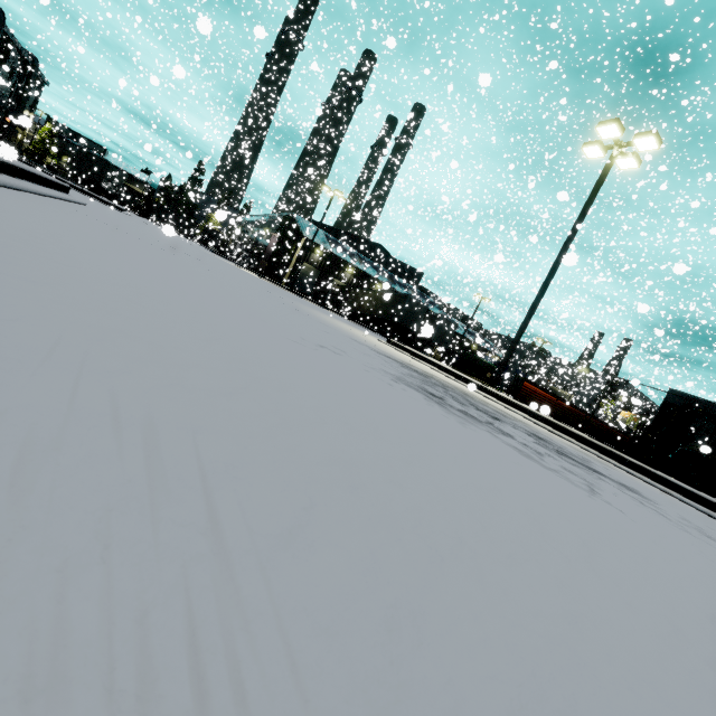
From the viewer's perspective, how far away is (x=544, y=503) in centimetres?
172

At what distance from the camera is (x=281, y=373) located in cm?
175

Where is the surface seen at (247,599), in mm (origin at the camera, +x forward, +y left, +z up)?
(475, 146, -320)

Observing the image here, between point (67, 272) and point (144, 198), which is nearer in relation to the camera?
point (67, 272)

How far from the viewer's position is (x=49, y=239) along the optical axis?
2270mm

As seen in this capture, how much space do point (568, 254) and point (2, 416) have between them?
5.11m

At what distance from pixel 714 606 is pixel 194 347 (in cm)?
228

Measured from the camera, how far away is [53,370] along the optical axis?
31.5 inches

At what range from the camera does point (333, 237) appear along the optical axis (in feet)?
144

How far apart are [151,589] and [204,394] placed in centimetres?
68

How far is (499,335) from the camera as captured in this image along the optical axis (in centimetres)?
7200

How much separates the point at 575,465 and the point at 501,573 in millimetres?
3764

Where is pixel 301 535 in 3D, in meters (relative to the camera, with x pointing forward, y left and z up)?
(0.66, 0.10, -0.33)

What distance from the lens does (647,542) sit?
1919 mm

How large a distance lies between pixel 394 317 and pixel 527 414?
24727 millimetres

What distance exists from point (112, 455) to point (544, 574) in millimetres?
1077

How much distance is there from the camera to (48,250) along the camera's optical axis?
77.0 inches

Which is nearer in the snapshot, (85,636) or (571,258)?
(85,636)

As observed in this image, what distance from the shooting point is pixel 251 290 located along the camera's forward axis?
24.3 ft

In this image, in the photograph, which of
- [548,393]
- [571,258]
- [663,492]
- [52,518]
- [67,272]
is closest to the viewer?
[52,518]

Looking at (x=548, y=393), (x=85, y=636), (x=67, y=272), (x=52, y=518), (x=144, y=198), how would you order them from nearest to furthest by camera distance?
1. (x=85, y=636)
2. (x=52, y=518)
3. (x=67, y=272)
4. (x=548, y=393)
5. (x=144, y=198)

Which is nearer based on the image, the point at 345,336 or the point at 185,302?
the point at 185,302

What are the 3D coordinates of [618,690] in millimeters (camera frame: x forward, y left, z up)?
(636, -462, -591)
